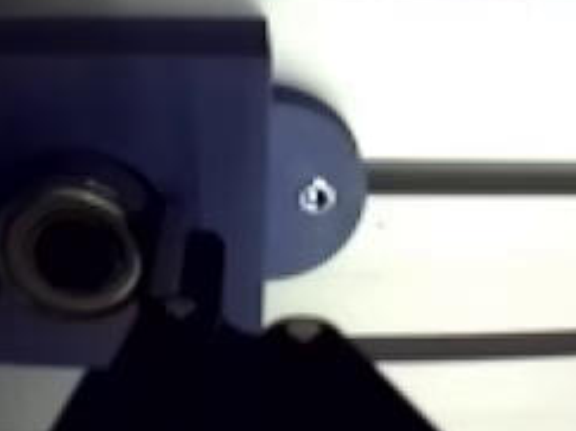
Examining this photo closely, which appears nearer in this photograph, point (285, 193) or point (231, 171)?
point (231, 171)

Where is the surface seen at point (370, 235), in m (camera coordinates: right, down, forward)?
(0.020, 0.005, 0.217)

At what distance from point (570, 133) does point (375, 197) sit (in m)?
0.048

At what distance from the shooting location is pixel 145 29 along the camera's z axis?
0.179 metres

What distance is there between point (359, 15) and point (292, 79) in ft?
0.066

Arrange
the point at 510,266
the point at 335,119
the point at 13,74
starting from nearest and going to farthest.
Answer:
the point at 13,74 < the point at 335,119 < the point at 510,266

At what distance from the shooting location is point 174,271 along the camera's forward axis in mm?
162

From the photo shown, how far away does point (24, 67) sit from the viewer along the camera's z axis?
6.53 inches

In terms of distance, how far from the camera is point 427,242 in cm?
21.9

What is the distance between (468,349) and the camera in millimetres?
240

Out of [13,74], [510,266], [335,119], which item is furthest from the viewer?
[510,266]

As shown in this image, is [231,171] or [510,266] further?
[510,266]

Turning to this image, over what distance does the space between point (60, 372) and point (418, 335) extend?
9.5 centimetres

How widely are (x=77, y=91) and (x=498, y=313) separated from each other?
123mm

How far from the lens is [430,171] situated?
0.215m

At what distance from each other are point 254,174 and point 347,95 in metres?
0.033

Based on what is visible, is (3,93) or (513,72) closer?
(3,93)

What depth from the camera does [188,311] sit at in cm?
13.2

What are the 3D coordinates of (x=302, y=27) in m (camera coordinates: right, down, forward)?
(0.003, -0.040, 0.191)

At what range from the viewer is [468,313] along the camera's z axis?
0.229 meters

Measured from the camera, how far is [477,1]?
19.0 centimetres

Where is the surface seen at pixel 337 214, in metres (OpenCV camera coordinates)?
(0.011, 0.000, 0.201)
